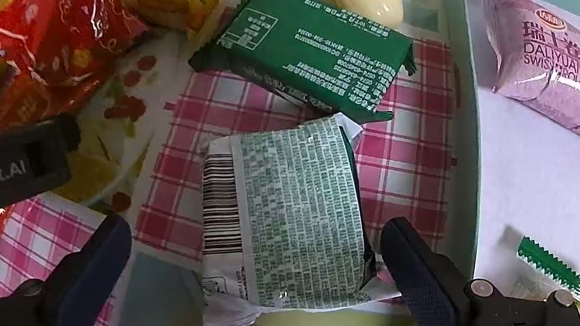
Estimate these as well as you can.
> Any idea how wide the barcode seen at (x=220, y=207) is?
11 millimetres.
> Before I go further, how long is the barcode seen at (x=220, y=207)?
32 millimetres.
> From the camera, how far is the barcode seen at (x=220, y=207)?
100 millimetres.
